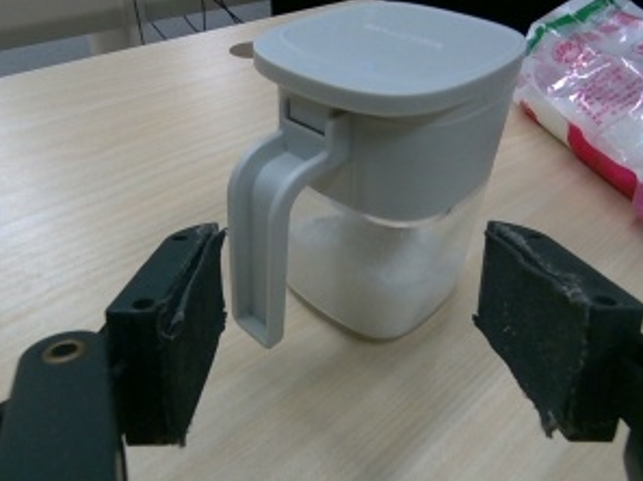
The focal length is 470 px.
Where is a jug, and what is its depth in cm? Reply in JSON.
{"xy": [356, 193], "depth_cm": 15.3}
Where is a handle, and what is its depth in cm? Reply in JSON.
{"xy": [297, 152], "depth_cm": 14.4}
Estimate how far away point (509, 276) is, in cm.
8.7
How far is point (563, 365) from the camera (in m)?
0.072
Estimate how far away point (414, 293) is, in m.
0.184
